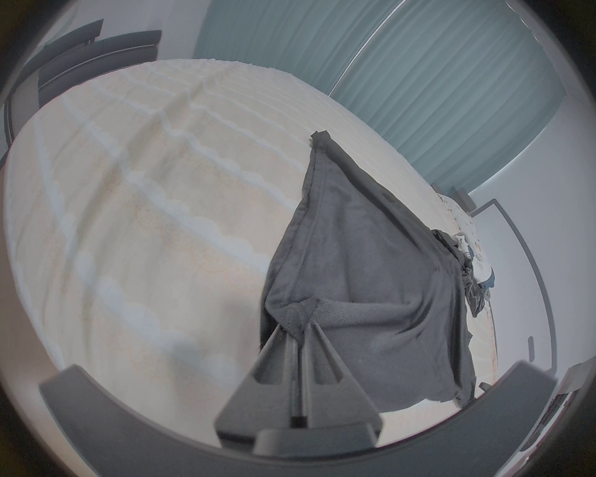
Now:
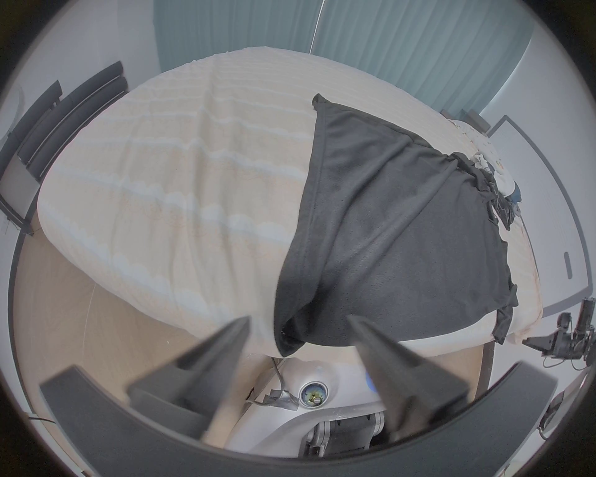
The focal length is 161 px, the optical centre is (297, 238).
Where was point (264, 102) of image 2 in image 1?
[239, 124]
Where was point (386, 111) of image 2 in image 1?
[378, 173]
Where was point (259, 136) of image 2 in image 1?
[198, 165]
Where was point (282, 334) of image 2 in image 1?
moved
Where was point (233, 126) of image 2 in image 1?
[178, 143]
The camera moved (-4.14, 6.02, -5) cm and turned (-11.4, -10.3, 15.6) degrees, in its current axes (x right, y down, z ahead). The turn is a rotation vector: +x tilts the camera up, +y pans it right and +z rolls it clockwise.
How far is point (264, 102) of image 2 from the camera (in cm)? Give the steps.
Match in image 1: (239, 124)
Lens distortion: too large to triangulate
Estimated depth ~ 22.9 cm
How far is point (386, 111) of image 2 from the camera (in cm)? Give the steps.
Match in image 1: (378, 173)
Lens distortion: too large to triangulate
Estimated depth ~ 34.2 cm
